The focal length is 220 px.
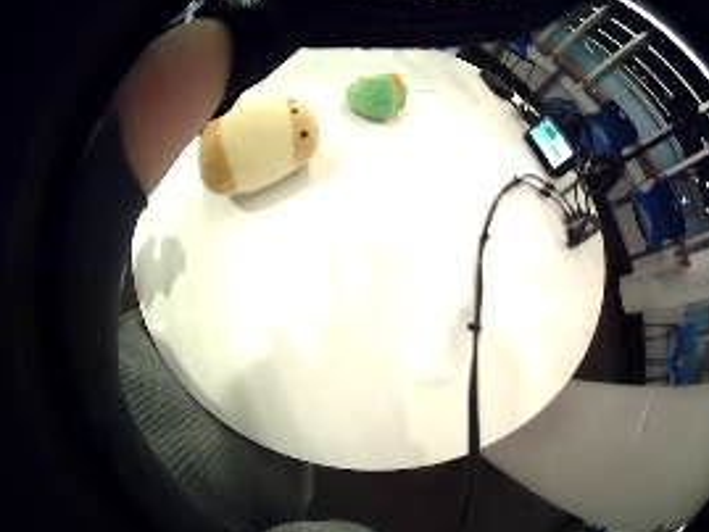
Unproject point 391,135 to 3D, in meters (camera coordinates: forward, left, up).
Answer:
(0.214, -0.035, 0.148)

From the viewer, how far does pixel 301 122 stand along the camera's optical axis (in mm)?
126

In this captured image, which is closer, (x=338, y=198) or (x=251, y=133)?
(x=251, y=133)

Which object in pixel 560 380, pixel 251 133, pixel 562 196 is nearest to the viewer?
pixel 251 133

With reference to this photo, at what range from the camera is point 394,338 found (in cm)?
15.6

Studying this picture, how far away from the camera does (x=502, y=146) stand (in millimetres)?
248

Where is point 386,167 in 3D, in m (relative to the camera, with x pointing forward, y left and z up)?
(0.200, -0.028, 0.099)

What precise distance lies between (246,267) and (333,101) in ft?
0.72

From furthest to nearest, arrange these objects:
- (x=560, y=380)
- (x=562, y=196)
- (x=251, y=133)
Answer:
(x=562, y=196)
(x=560, y=380)
(x=251, y=133)

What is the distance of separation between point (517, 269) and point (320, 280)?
0.700 feet

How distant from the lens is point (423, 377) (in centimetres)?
14.8

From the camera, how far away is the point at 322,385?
0.465 feet

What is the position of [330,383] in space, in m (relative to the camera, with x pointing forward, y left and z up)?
(0.143, 0.021, -0.084)

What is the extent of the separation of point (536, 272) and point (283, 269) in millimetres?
281

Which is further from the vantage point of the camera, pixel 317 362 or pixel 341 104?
pixel 341 104

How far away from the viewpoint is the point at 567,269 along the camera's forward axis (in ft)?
0.71

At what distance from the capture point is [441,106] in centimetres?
24.8

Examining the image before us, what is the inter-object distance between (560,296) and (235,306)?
374 millimetres

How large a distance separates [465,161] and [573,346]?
0.30m

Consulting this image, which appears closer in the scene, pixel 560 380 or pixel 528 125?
pixel 560 380

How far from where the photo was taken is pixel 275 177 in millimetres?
148

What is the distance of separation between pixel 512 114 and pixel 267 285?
53.0 cm

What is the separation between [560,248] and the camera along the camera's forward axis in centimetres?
22.2
